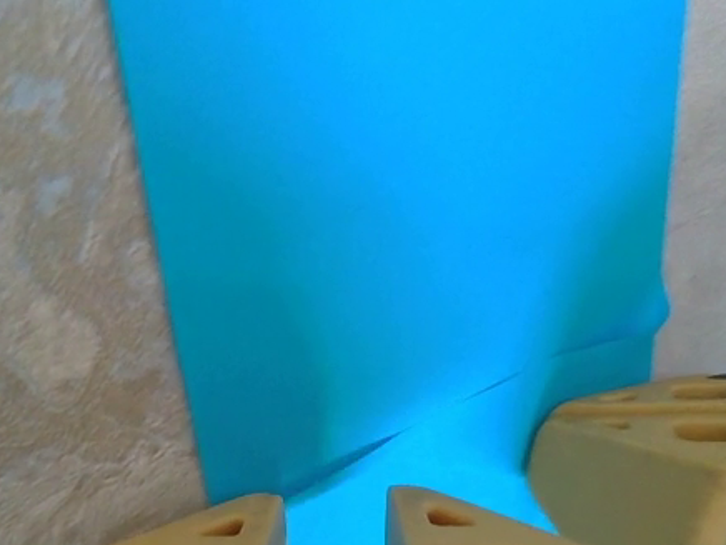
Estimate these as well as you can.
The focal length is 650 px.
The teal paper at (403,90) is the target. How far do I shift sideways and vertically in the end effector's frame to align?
right 1.0 cm, up 5.6 cm
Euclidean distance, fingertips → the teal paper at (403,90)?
6.1 cm
